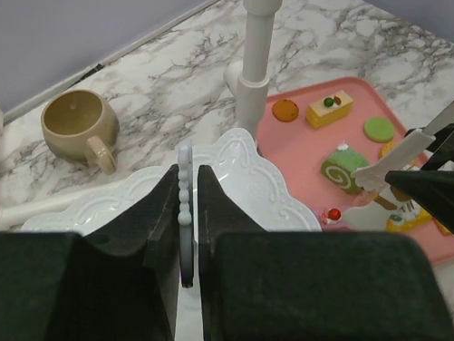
Would you say the small orange round pastry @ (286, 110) is narrower than 76mm?
A) Yes B) No
A) Yes
Which way sideways should the yellow cake slice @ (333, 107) move so that it sits halfway across the photo horizontally?
A) left B) right
A) left
